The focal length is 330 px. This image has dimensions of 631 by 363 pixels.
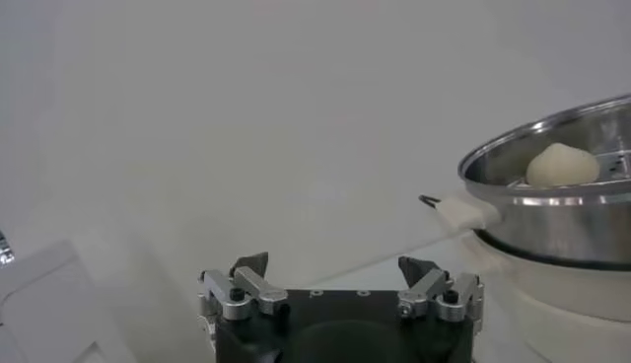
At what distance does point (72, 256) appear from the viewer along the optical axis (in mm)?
588

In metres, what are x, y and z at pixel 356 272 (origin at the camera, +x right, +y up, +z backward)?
(0.086, -0.180, -0.683)

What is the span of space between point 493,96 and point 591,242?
0.454 m

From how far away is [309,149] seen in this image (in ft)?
2.126

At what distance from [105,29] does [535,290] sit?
2.548ft

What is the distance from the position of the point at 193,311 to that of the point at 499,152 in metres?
0.666

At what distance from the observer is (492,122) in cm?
63.7

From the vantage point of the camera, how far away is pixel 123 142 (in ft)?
2.098

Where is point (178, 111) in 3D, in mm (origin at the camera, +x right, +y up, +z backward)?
(-266, 146, -631)

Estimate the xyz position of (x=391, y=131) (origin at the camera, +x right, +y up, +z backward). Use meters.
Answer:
(0.151, 0.109, -0.642)

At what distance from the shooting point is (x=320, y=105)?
0.632 metres

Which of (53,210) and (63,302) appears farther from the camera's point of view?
(53,210)

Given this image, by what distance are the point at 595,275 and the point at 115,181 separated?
746 millimetres

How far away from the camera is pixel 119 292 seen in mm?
698

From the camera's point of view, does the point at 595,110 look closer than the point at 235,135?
Yes

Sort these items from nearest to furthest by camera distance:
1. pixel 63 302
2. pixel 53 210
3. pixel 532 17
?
pixel 63 302 → pixel 532 17 → pixel 53 210

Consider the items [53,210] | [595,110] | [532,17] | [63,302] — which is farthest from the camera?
[53,210]

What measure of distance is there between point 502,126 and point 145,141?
2.317 ft

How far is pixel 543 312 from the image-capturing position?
0.315m

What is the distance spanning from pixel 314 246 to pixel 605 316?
484 millimetres

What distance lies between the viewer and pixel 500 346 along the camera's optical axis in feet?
1.267

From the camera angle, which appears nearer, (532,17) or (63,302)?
(63,302)

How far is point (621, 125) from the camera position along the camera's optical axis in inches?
16.44
